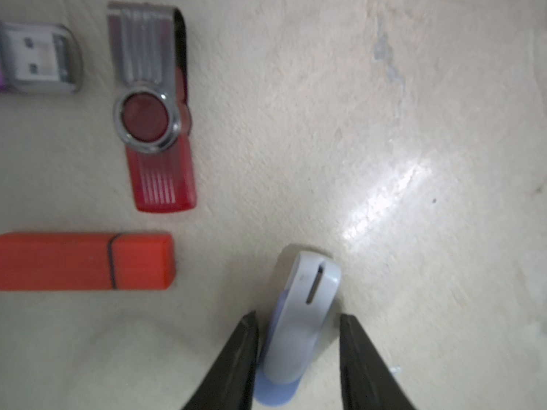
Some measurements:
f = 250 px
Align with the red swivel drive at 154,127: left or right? left
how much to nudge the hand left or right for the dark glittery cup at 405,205 no dark glittery cup in this image
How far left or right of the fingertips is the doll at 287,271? no doll visible
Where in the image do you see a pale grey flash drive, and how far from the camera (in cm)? 300,328, 8.4 centimetres
